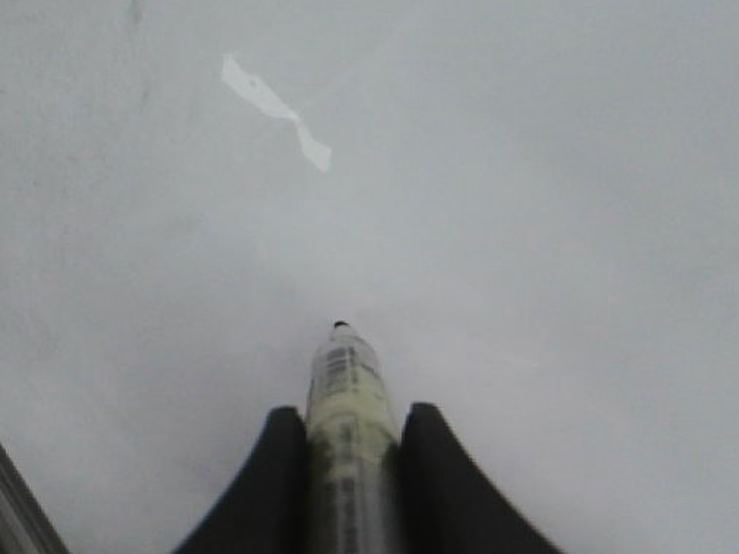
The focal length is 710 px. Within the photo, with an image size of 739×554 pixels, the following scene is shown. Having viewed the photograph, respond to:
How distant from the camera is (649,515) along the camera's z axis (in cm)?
17.3

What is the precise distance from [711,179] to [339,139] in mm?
97

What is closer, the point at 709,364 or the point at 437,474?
the point at 437,474

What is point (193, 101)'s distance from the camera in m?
0.227

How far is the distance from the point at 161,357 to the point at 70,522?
0.216ft

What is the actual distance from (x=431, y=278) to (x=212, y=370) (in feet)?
0.251

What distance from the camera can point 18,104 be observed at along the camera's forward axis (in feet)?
0.848

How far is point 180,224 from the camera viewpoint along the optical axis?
228 mm

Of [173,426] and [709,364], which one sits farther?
[173,426]

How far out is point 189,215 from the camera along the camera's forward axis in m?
0.226

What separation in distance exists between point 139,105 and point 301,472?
0.178 m

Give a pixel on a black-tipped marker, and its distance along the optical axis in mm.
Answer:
(348, 386), 107 mm

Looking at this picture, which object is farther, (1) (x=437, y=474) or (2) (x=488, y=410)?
(2) (x=488, y=410)

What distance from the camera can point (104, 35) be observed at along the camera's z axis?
9.57 inches

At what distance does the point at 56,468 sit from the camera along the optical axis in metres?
0.244

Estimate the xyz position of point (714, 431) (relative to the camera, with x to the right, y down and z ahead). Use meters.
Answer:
(0.079, 0.035, 0.167)

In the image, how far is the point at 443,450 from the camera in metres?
0.098

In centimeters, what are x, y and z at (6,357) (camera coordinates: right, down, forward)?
(-12.9, 2.9, 25.5)
